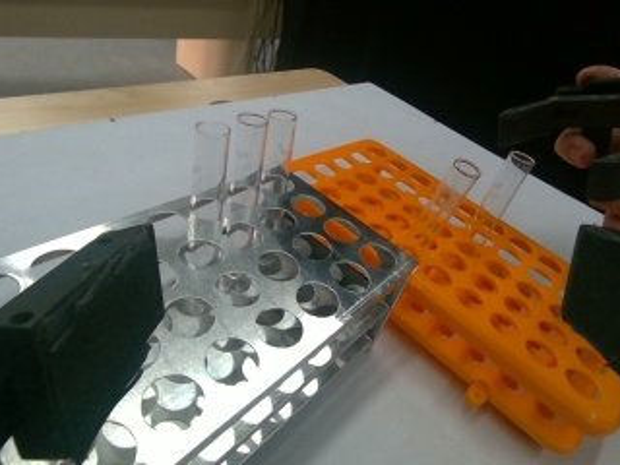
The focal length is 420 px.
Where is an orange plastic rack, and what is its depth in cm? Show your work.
Location: (479, 305)
Edges: (337, 147), (613, 430)
Size in pixels = √((613 − 337)² + (430 − 147)²) = 395 px
Real size ≈ 24.6 cm
Distance = focal length × real size / size in pixels = 420 × 24.6 / 395 = 26.2 cm
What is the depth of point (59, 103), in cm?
41.6
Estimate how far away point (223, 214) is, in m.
0.202
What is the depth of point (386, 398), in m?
0.232
